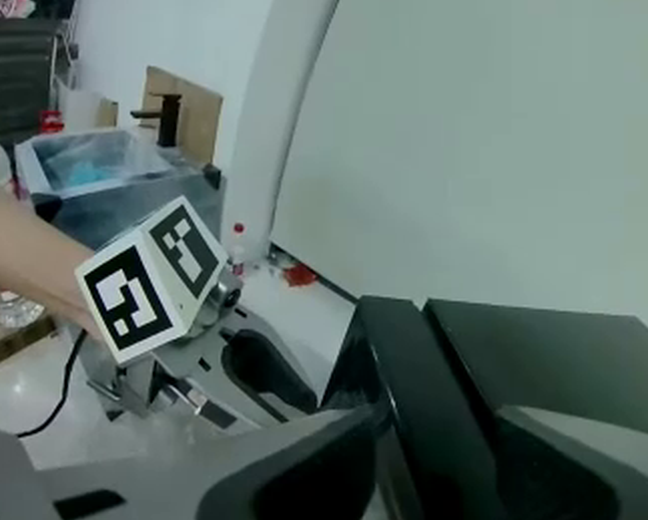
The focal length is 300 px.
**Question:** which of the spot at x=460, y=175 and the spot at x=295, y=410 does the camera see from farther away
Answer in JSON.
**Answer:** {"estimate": "spot at x=460, y=175"}

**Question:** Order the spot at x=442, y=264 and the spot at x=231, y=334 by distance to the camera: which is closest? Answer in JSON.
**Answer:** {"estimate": "spot at x=231, y=334"}

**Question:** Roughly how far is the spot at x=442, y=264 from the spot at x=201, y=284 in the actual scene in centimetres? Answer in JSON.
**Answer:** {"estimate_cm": 75.8}

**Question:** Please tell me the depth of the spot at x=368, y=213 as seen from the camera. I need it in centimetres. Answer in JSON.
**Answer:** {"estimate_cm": 95.3}

